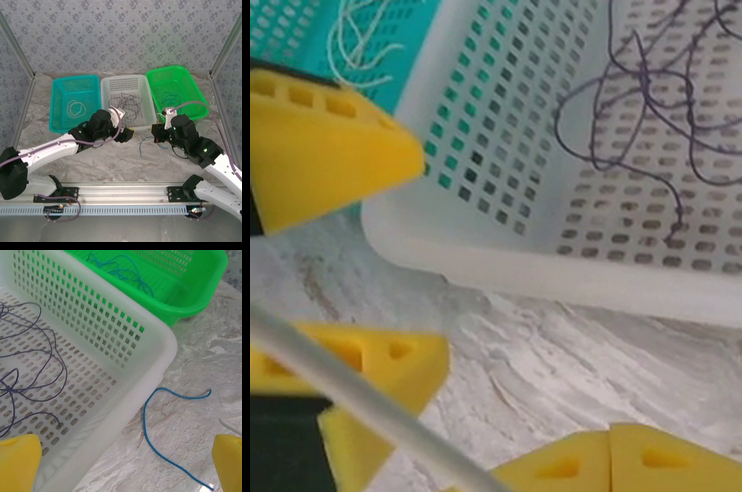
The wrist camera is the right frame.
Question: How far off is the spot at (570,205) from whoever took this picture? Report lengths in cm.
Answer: about 39.9 cm

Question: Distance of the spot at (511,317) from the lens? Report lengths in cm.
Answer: about 39.7 cm

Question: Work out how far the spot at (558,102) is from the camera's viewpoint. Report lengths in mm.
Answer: about 410 mm

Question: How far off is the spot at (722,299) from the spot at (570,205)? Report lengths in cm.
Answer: about 17.9 cm

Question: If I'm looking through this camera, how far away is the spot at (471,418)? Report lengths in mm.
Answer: about 384 mm

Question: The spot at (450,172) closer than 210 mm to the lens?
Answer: no

